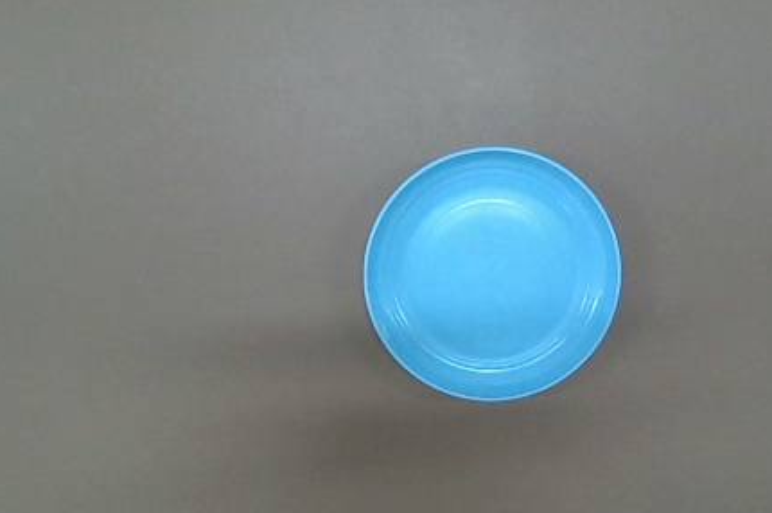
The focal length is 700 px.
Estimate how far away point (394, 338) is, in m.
0.544
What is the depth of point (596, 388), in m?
0.572
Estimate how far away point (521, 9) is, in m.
0.525
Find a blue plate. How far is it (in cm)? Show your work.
Pixel: (491, 252)
Edge pixels: (402, 364), (582, 184)
Size in the image = sqrt((582 - 402)^2 + (364 - 184)^2) = 255 px
True size ≈ 19.6 cm
Depth = focal length * true size / size in the image = 700 * 19.6 / 255 = 53.8 cm
